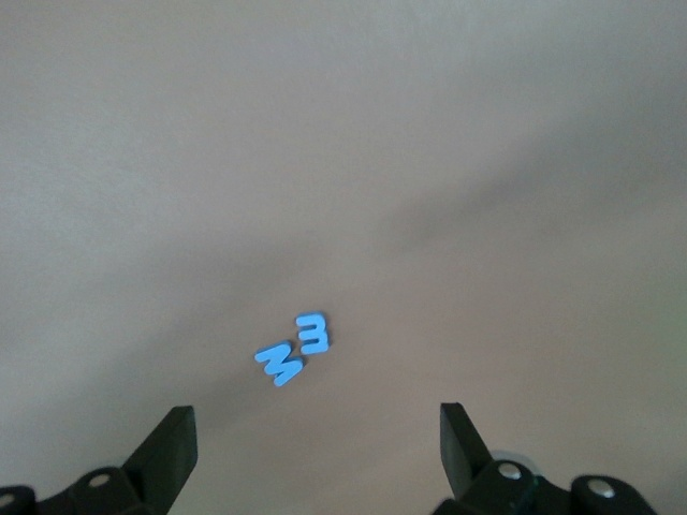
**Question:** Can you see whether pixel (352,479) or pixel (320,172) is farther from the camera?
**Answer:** Pixel (352,479) is further away.

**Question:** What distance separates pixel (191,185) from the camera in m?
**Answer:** I'd estimate 0.317 metres.

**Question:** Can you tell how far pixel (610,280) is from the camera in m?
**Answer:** The camera is 0.375 metres from pixel (610,280).

